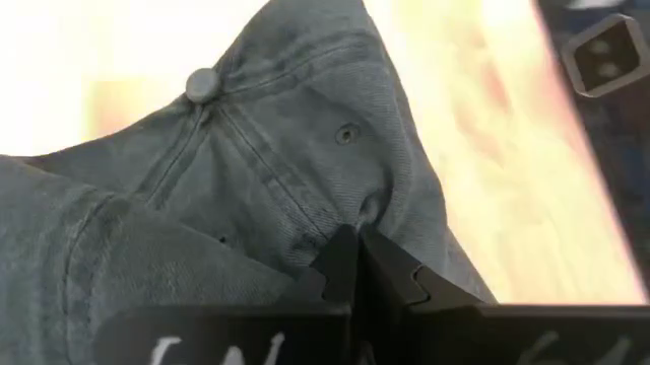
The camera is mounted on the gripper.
**Question:** please estimate depth for the spot at (545, 113)
[m] Digits only.
**Answer:** 0.254

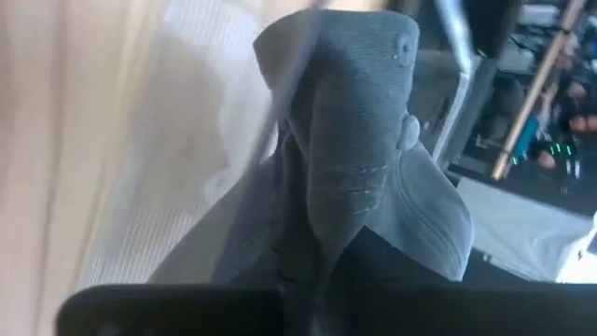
**Question:** please estimate depth for the spot at (284, 207)
[m] Digits only.
**Answer:** 0.089

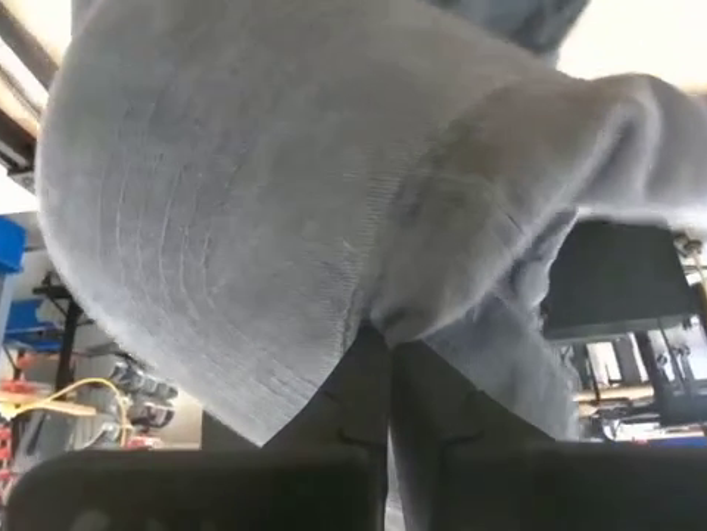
**Question:** please estimate depth for the spot at (36, 360)
[m] Digits only.
**Answer:** 2.630

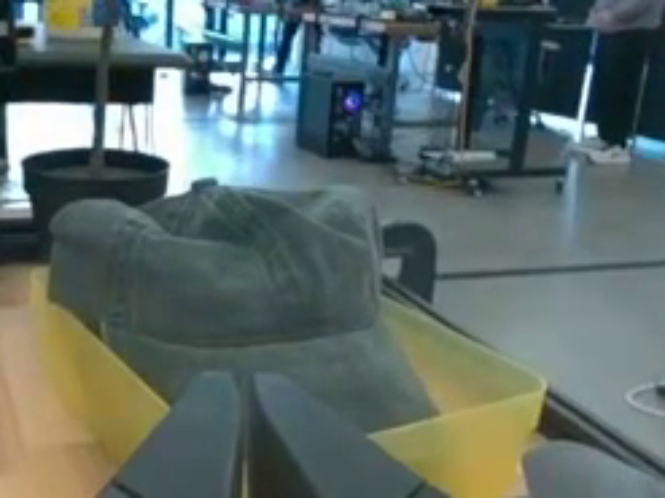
**Question:** please estimate depth for the spot at (429, 380)
[m] Digits only.
**Answer:** 0.503

